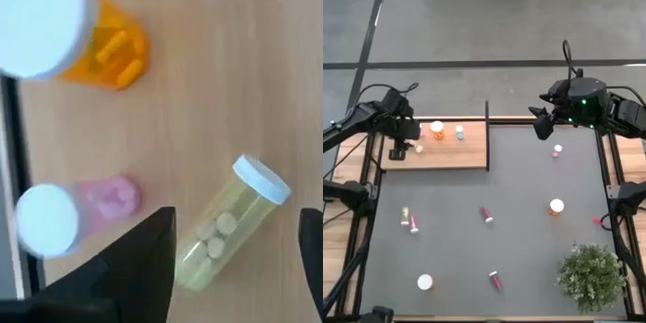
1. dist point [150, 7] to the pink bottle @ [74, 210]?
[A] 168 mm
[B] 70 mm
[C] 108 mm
[C]
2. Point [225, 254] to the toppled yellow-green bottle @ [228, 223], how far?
16 mm
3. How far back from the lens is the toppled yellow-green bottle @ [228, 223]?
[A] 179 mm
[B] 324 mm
[A]
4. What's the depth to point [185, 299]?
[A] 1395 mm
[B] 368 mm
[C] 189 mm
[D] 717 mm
[C]
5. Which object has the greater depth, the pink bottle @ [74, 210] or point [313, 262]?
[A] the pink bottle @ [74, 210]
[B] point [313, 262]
[A]
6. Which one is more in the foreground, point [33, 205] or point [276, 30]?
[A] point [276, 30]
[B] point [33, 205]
[B]
